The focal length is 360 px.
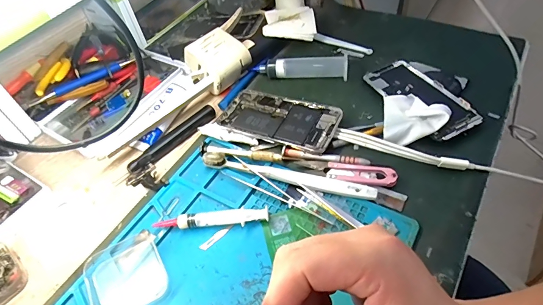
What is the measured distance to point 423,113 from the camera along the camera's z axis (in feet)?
1.311

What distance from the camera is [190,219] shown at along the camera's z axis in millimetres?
343

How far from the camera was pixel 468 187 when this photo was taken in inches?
13.67

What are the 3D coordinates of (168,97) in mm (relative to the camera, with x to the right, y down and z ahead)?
(-132, -70, 456)

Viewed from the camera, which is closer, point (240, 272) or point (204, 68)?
point (240, 272)

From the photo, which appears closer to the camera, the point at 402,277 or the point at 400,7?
the point at 402,277

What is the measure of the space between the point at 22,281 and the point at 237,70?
12.77 inches

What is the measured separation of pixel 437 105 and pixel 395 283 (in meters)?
0.287

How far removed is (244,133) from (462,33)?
13.67 inches

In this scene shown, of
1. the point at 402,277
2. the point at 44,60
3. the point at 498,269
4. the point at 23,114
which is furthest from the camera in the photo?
the point at 498,269

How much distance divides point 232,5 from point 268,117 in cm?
24.6

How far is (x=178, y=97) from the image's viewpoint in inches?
17.93

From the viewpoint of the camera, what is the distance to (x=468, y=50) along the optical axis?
1.645 ft

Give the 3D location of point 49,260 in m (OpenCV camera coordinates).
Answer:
(-0.218, 0.107, 0.352)

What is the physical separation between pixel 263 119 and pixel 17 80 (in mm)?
358

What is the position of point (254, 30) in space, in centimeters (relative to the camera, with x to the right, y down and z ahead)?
(-2.6, -18.2, 53.3)

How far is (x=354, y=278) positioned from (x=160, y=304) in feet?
0.682

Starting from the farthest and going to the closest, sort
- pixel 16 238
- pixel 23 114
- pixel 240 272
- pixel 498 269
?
pixel 498 269 → pixel 23 114 → pixel 16 238 → pixel 240 272

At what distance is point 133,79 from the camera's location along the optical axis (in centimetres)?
51.1

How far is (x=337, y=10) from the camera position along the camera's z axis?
583 millimetres

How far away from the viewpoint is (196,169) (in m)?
0.396

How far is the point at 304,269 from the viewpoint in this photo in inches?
6.60
